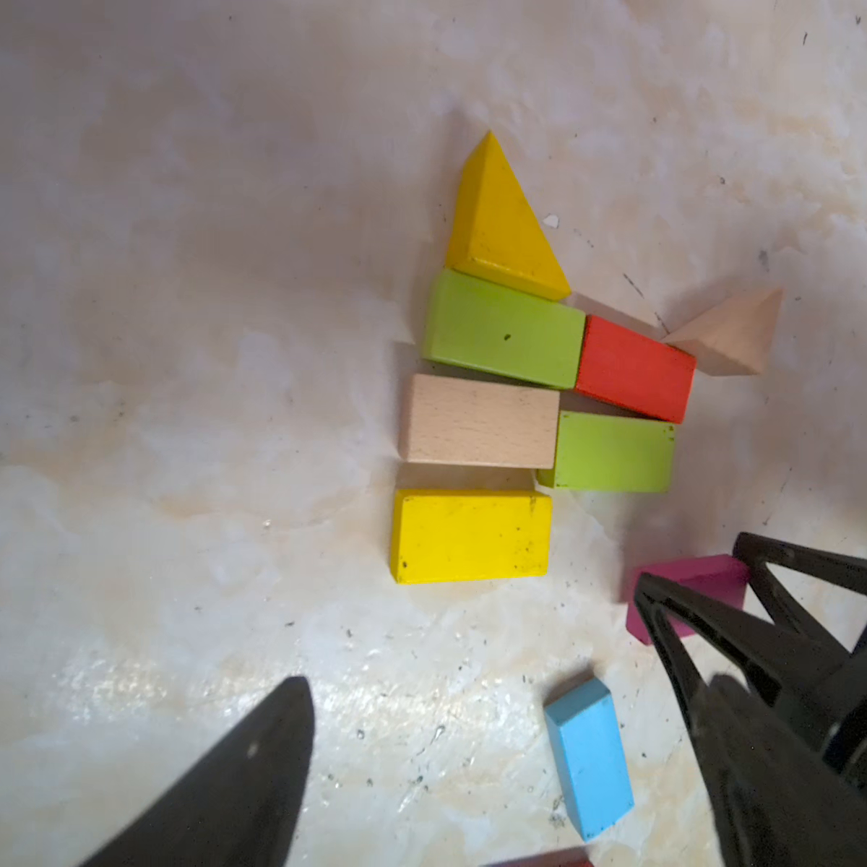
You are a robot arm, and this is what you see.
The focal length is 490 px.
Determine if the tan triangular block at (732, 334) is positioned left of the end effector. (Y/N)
N
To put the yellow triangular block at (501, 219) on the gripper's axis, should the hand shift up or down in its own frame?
up
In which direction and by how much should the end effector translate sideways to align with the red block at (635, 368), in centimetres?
right by 5.5cm
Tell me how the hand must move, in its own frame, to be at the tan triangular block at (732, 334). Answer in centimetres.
right by 9.7cm, up by 2.8cm, forward by 14.1cm
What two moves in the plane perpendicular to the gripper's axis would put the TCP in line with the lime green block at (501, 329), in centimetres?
left by 0.1cm, up by 3.7cm
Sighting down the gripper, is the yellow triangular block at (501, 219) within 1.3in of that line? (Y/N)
N
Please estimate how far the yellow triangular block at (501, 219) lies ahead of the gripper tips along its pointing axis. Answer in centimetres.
11.2cm
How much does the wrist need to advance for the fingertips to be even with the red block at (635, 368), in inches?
5.2in
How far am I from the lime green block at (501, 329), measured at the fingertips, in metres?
0.120m
